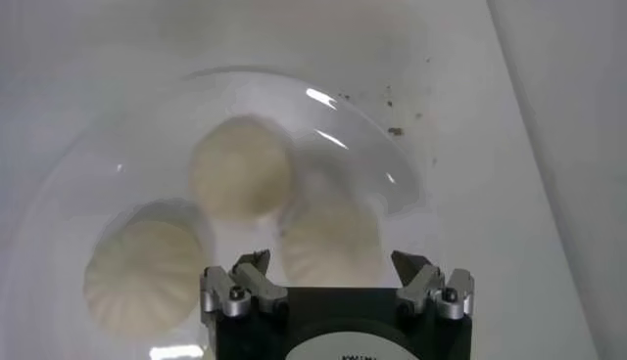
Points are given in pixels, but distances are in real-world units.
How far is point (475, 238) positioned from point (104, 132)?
12.74 inches

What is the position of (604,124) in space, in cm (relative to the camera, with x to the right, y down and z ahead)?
(24.9, -5.1, 27.9)

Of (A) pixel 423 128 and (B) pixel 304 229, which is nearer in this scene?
(B) pixel 304 229

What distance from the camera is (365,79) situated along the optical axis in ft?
1.045

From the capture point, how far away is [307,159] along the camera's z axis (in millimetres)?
285

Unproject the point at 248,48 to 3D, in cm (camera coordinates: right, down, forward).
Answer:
(-6.5, -12.8, 30.6)

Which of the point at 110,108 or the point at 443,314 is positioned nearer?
the point at 443,314

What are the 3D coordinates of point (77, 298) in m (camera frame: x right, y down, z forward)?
(-0.168, 0.081, 0.226)

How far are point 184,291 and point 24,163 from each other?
169 millimetres

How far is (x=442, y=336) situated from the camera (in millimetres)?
134

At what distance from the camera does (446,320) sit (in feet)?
0.467

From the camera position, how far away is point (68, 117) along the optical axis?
26.5 cm

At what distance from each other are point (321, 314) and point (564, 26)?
1.146 feet

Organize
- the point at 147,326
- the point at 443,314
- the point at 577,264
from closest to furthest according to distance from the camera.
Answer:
the point at 443,314 < the point at 147,326 < the point at 577,264

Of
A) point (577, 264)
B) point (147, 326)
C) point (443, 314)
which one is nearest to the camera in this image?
point (443, 314)

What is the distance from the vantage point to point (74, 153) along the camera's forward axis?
235 mm

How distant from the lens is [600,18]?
27.9 cm

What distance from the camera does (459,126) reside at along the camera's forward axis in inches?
12.73

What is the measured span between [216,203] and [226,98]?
8.9 cm

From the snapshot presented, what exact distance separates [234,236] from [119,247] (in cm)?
8.1

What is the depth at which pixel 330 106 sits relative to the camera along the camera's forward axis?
0.285 metres

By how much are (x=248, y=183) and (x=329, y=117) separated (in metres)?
0.091
